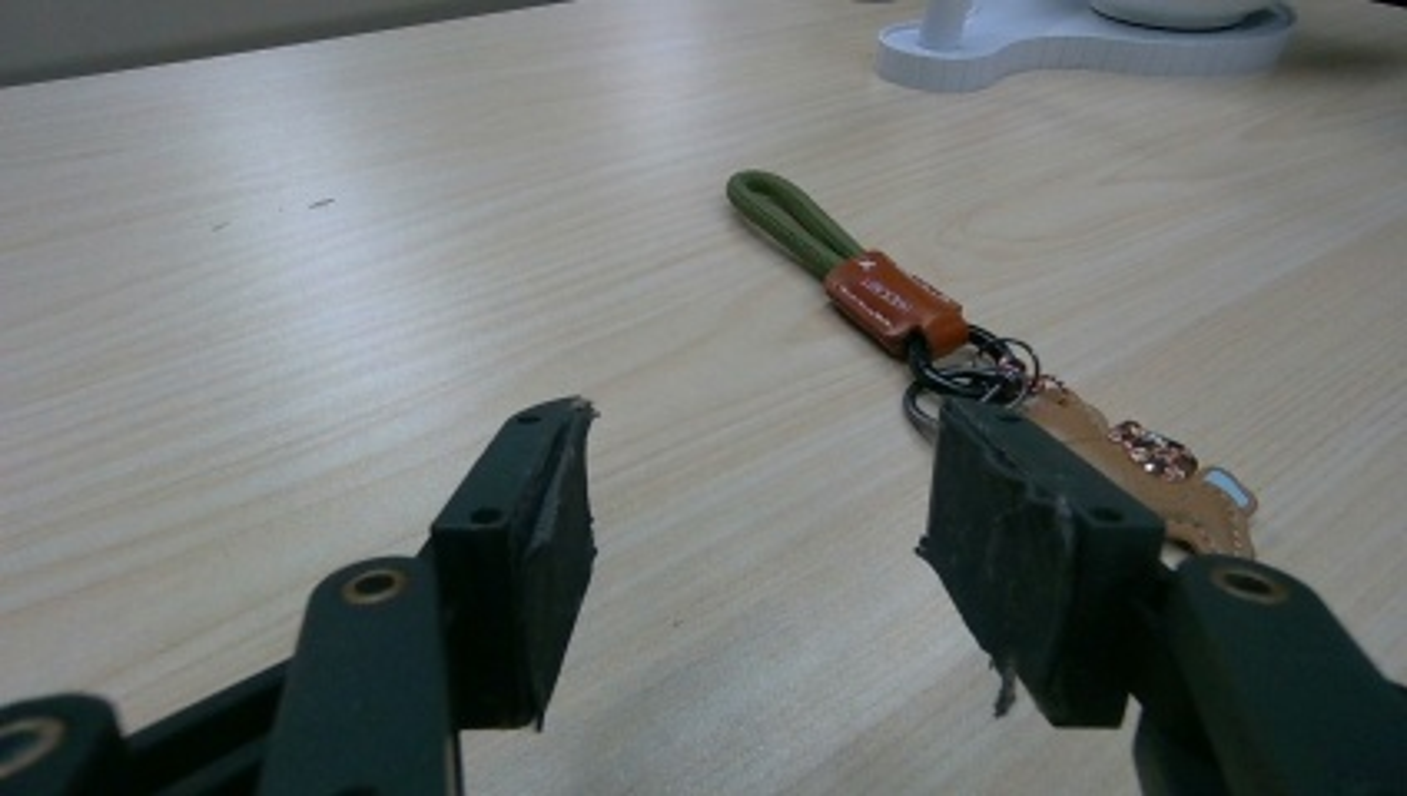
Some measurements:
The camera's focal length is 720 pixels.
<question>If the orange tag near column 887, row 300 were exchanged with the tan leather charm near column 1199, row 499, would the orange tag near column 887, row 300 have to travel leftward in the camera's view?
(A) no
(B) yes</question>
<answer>(A) no</answer>
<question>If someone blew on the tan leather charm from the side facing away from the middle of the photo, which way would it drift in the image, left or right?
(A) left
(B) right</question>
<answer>(A) left</answer>
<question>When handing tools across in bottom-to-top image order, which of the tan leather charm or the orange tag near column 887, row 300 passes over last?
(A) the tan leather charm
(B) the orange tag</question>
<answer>(B) the orange tag</answer>
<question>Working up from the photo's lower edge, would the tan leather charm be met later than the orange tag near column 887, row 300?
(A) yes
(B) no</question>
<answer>(B) no</answer>
